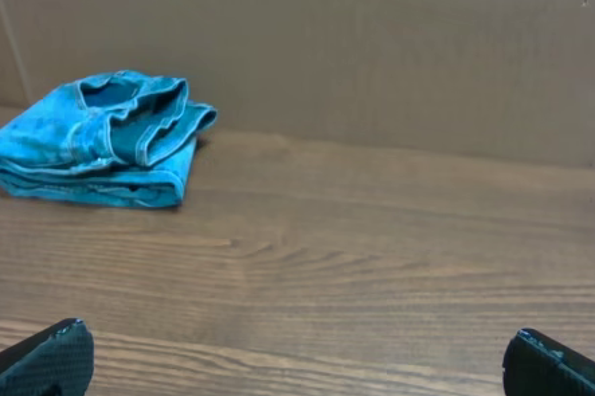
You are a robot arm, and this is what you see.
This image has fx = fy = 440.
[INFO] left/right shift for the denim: 7.5 inches to the left
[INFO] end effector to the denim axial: 12.4 inches
